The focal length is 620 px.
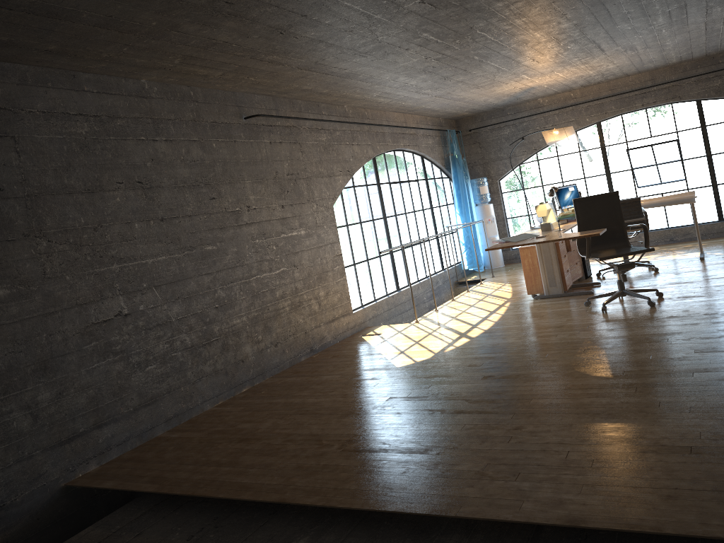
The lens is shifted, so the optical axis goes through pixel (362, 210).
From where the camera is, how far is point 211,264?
4960 millimetres

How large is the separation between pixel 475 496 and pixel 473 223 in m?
6.25

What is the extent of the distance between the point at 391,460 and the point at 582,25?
415cm

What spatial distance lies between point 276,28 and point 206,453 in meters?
2.67

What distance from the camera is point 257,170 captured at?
223 inches

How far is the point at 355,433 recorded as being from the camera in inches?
141

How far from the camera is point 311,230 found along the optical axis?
20.5 feet

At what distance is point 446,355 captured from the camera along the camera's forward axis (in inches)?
195

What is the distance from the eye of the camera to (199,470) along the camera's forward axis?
345 cm

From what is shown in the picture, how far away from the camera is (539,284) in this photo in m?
6.68

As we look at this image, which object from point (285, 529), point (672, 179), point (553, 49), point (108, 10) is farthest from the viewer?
point (672, 179)

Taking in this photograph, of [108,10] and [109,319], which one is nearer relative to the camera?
[108,10]

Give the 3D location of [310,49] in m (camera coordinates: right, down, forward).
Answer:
(-0.39, -1.21, 4.68)

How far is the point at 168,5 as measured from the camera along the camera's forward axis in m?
3.33

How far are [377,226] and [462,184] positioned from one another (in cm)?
2468

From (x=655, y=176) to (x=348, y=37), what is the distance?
1891 centimetres

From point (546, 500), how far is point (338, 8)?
2.92m

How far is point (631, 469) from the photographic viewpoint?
100 inches

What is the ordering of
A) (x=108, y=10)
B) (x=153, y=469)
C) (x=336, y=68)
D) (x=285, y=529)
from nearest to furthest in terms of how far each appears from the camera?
(x=285, y=529) < (x=108, y=10) < (x=153, y=469) < (x=336, y=68)

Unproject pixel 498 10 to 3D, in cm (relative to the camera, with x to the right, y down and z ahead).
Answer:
(100, -147, 456)

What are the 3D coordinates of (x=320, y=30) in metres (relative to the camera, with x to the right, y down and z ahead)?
(-0.28, -1.23, 4.25)

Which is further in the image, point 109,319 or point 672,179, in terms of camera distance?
point 672,179

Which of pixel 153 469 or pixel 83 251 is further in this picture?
pixel 83 251
